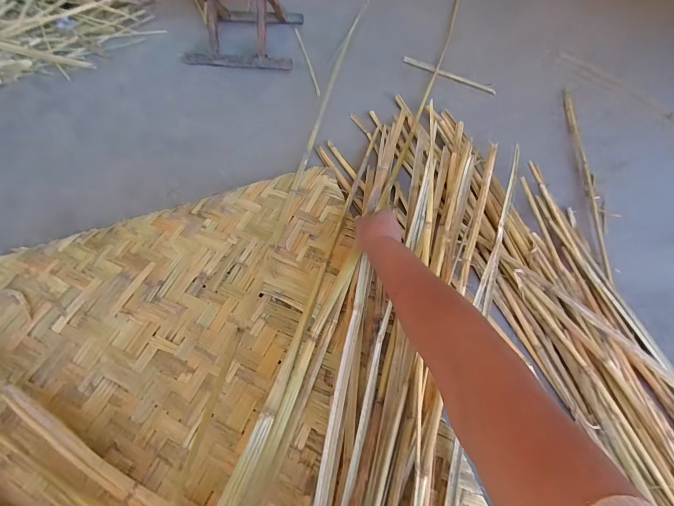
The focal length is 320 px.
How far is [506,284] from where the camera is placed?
1.848 feet

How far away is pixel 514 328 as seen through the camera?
1.762ft

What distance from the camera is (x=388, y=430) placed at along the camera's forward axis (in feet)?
1.460

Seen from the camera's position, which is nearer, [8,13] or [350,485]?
[350,485]

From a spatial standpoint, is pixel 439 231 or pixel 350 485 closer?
pixel 350 485

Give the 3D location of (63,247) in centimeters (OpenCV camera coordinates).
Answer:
(-51.4, -1.0, 60.9)

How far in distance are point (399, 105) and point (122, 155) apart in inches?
25.67

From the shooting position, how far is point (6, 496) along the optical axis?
0.436 metres

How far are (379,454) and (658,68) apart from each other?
1.210 meters

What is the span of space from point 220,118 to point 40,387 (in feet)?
2.066

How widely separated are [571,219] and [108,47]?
1223 mm

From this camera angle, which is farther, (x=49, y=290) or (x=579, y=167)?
(x=579, y=167)

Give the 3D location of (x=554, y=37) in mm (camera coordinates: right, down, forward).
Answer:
(617, -611, 921)

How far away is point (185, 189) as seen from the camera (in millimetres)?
689

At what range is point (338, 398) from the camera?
46.6 cm

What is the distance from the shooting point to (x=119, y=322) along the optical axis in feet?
1.775

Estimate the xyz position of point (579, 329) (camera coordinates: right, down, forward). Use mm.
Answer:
(384, 120, 513)

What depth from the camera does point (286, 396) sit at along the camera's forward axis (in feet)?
1.549

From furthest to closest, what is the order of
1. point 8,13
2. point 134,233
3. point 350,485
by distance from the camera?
point 8,13, point 134,233, point 350,485

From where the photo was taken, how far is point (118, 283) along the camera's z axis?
0.569 m

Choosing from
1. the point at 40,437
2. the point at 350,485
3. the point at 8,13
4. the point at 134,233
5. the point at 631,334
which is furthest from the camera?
the point at 8,13

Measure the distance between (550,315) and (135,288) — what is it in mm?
701

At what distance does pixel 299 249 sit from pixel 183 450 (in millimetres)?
354
